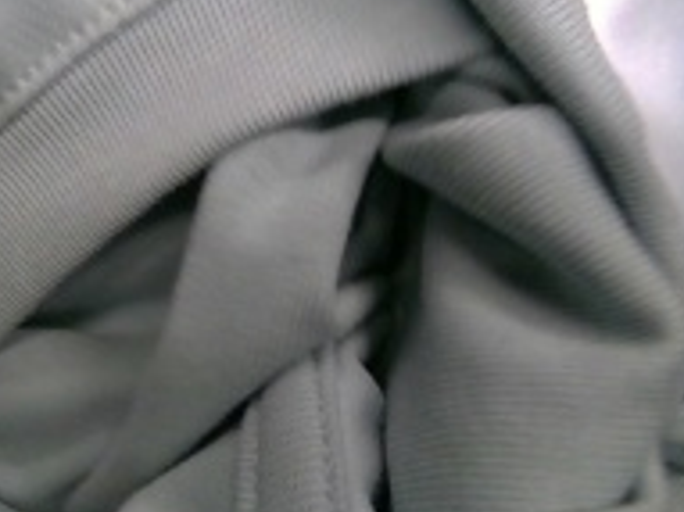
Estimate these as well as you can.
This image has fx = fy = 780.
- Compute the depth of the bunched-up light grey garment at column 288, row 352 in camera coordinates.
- 0.085m
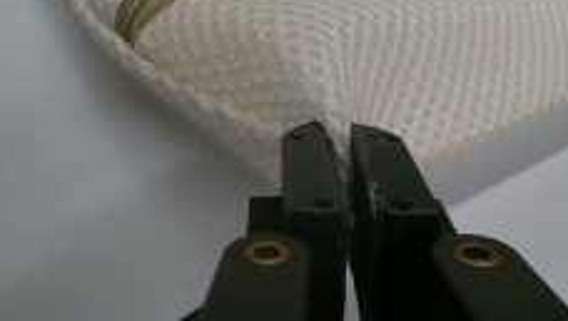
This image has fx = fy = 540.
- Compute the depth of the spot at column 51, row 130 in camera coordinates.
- 0.126m
